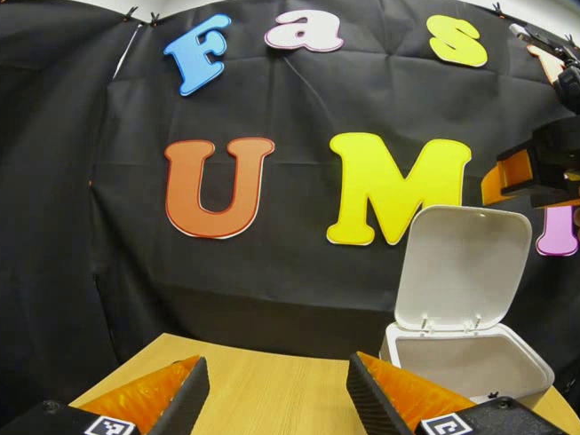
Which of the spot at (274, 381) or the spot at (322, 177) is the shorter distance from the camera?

the spot at (274, 381)

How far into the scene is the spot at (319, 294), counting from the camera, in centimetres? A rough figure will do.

64 centimeters

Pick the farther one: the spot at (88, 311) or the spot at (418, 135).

the spot at (88, 311)

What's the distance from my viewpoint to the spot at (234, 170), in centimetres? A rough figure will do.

70 centimeters

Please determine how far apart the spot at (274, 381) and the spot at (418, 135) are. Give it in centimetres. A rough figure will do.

72 centimeters

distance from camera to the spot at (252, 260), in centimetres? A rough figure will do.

67 centimeters

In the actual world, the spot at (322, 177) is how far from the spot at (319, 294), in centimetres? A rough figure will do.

31 centimeters

